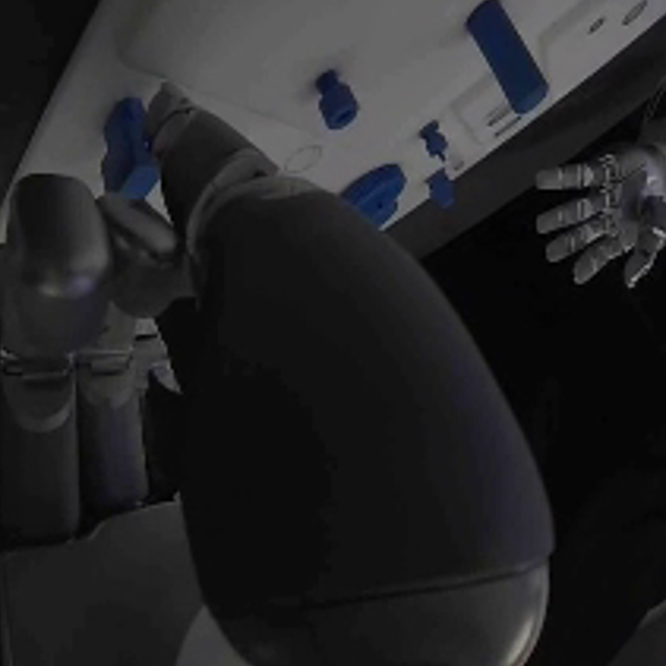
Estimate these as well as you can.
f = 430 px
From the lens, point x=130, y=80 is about 113 millimetres away.
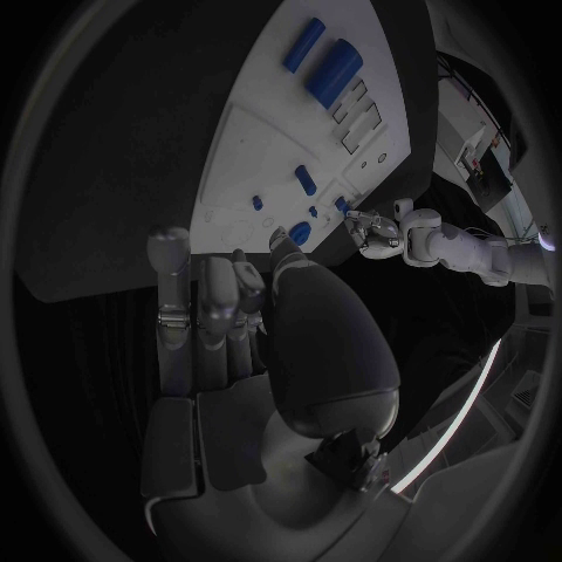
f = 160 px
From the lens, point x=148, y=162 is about 121 millimetres away.
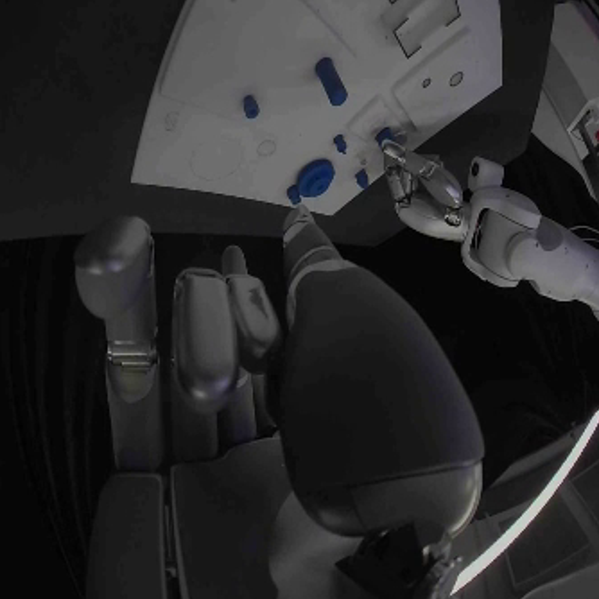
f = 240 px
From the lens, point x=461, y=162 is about 459 millimetres away.
